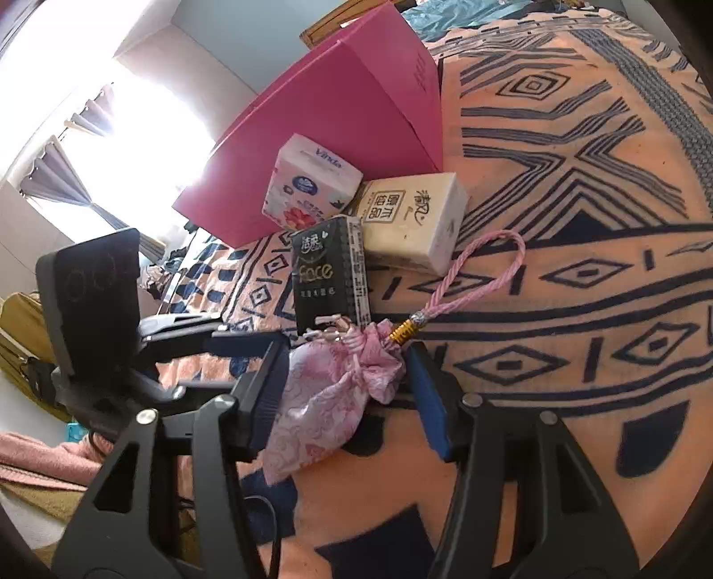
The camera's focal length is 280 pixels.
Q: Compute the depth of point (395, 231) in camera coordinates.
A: It's 13.3 centimeters away.
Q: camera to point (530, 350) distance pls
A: 8.5 centimeters from the camera.
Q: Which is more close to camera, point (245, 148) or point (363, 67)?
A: Point (363, 67), it seems.
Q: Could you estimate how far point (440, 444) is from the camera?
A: That's 6.4 centimeters.
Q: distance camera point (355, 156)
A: Somewhere near 16.4 centimeters.
